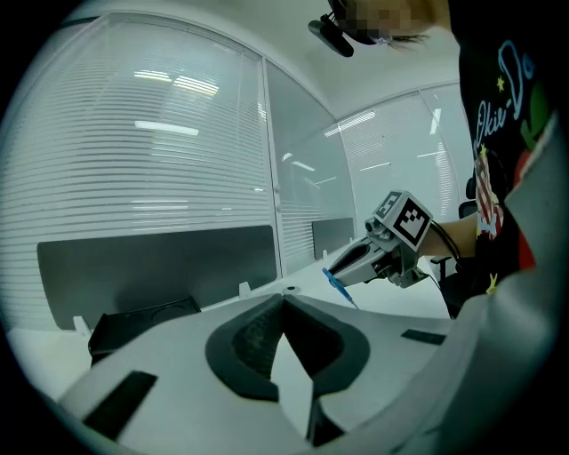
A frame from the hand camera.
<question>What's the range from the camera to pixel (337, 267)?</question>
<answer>It's about 22.9cm away.</answer>
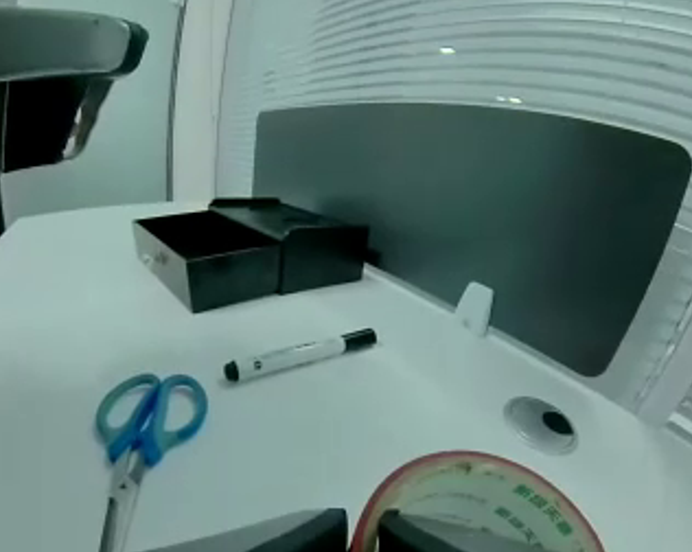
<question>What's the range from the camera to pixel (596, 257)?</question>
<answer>It's about 26.7cm away.</answer>
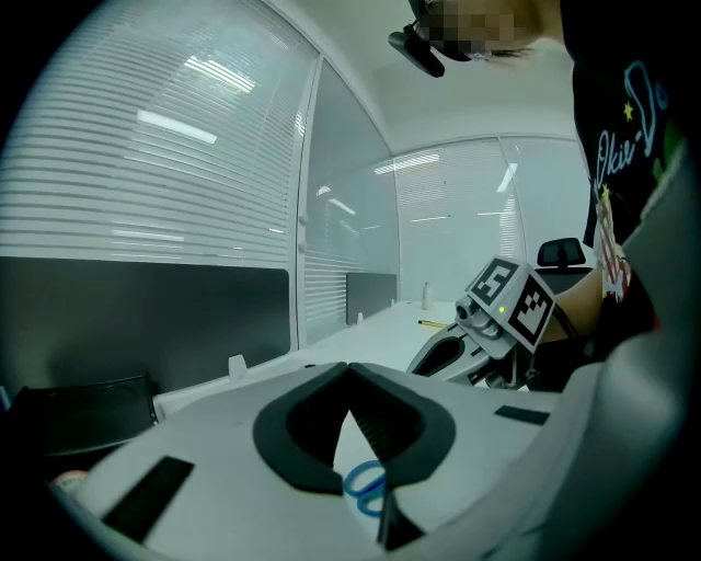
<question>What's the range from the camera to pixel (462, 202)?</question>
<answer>It's about 127.1cm away.</answer>
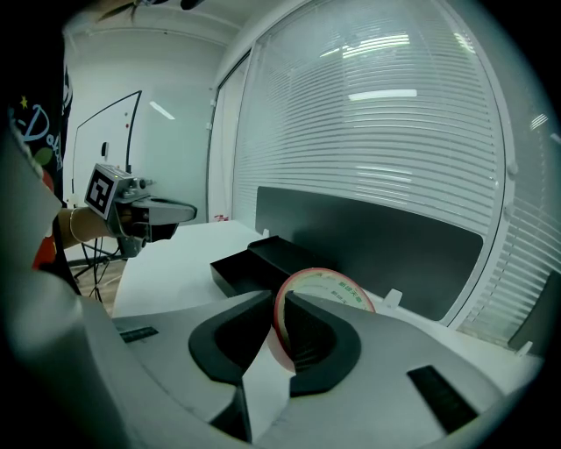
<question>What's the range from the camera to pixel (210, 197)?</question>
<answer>It's about 164.7cm away.</answer>
